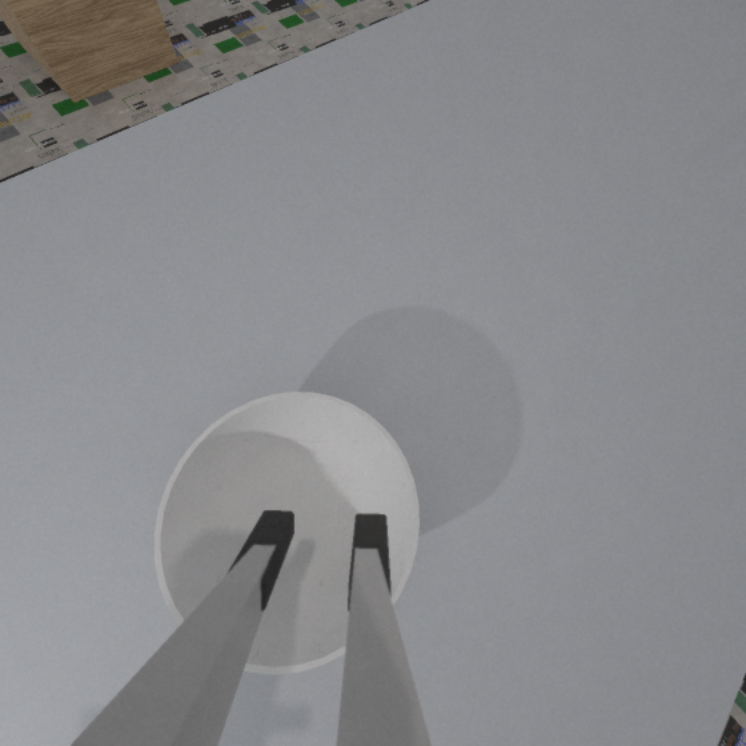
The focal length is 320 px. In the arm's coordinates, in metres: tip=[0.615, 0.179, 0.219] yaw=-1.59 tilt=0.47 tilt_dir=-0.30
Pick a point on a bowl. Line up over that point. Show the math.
Bowl: pixel (303, 476)
Going straight down, the gripper lands at: (324, 491)
Error right in the picture ≈ -0.014 m
Error up in the picture ≈ 0.010 m
Picture right, in the arm's axes = (cos(yaw), sin(yaw)) = (cos(-1.59), sin(-1.59)) = (-0.019, -1.000)
Picture up, in the arm's axes = (-sin(yaw), cos(yaw)) = (1.000, -0.019)
Move = error right × picture right + error up × picture up = -0.014 × (-0.019, -1.000) + 0.010 × (1.000, -0.019) = (0.010, 0.014) m
Target = tip + move = (0.615, 0.179) + (0.010, 0.014) = (0.625, 0.193) m
Length of the move = √(0.010² + 0.014²) = 0.017 m
Already lined up (within 0.02 m)? 0.017 < 0.02, so yes
